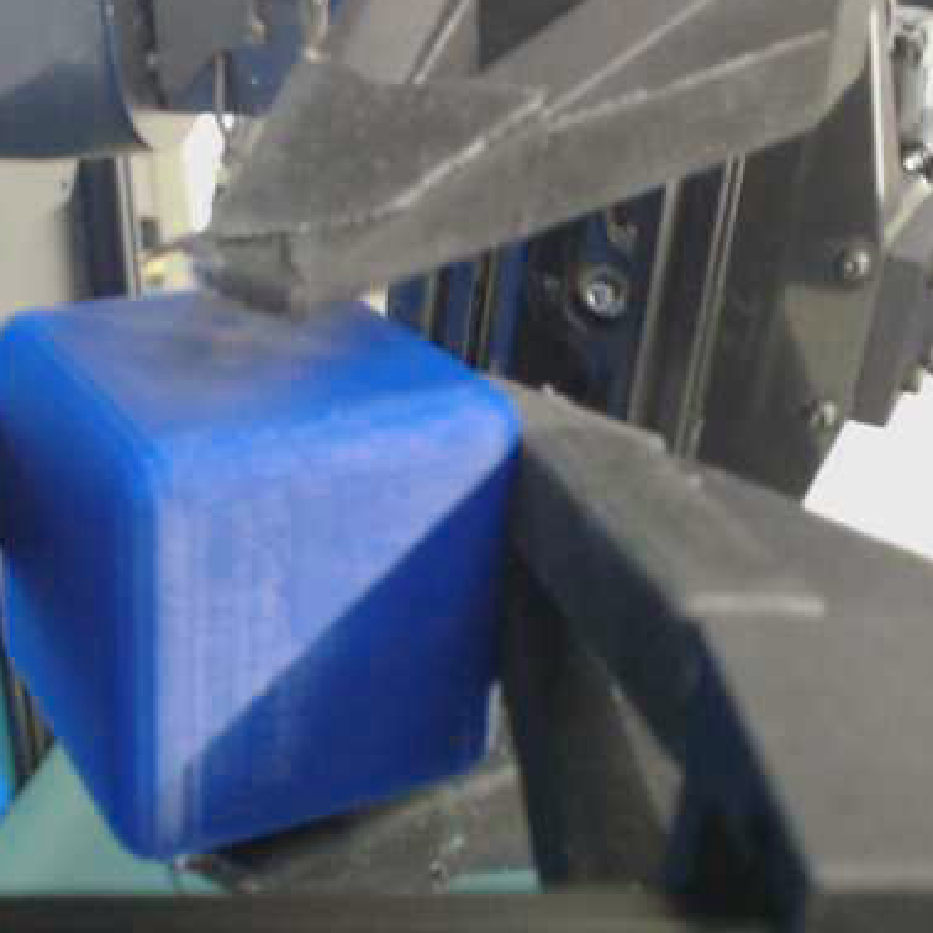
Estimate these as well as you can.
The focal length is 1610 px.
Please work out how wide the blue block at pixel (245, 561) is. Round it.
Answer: 5 cm
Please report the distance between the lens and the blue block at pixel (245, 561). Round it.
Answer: 12 cm
